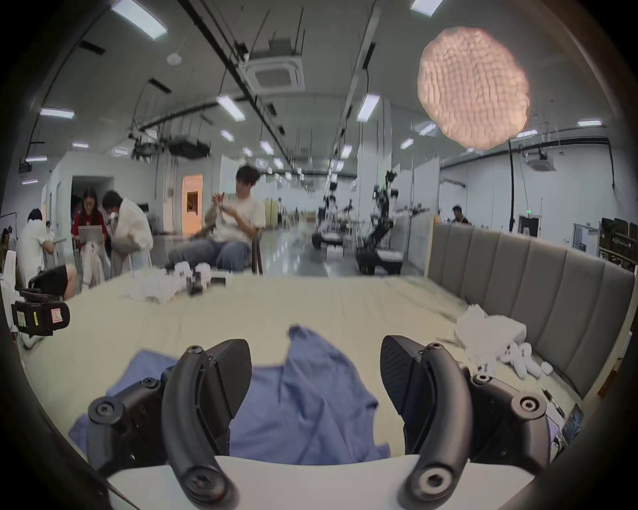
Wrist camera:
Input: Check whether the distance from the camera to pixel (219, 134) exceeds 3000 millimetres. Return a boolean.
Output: true
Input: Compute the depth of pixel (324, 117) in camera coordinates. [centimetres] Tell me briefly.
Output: The camera sees pixel (324, 117) at a depth of 595.2 centimetres.
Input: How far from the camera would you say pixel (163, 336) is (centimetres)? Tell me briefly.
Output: The range from the camera to pixel (163, 336) is 41.0 centimetres.
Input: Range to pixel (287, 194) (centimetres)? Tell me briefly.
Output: Pixel (287, 194) lies at roughly 750.3 centimetres from the camera.
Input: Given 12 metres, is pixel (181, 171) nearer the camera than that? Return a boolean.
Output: true
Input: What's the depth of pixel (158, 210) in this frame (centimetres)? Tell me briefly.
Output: The camera is separated from pixel (158, 210) by 549.5 centimetres.
